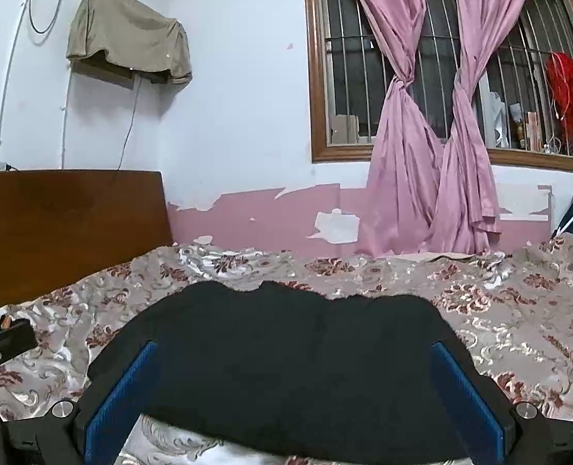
> What distance is pixel <476, 90> from the camera at?
1272 millimetres
> What depth would a depth sensor at the camera report for pixel <404, 111>?
1352 millimetres
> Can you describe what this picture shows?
A gripper's two jaws frame a dark piece of fabric lying on a patterned bed, in a room with peeling pink and white walls and a barred window with tied curtains.
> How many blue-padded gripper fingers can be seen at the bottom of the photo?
Two
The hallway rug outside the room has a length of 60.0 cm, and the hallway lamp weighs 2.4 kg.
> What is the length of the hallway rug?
60.0 cm
> The bed at <548, 341> is how far from the camera?
419 millimetres
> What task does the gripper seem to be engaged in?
It seems to be handling or folding a piece of dark cloth.
